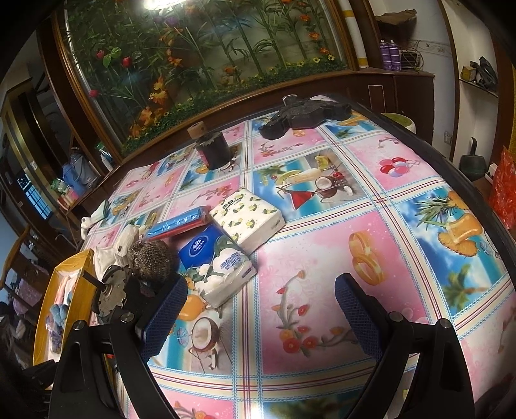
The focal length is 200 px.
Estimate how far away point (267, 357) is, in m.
0.12
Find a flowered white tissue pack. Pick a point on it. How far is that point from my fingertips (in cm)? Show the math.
Where the fingertips would meet: pixel (263, 275), depth ≈ 12.9 cm
Flowered white tissue pack: pixel (248, 219), depth ≈ 18.7 cm
Ahead = object depth − fingertip depth = 18.7 − 12.9 = 5.8 cm
Right of the fingertips ≈ -1.4 cm
Down from the fingertips ≈ -3.9 cm
Total distance = √(ahead² + right² + down²) = √(5.8² + (-1.4)² + (-3.9)²) = 7.1 cm
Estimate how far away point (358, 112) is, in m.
0.33
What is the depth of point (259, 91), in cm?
97.4
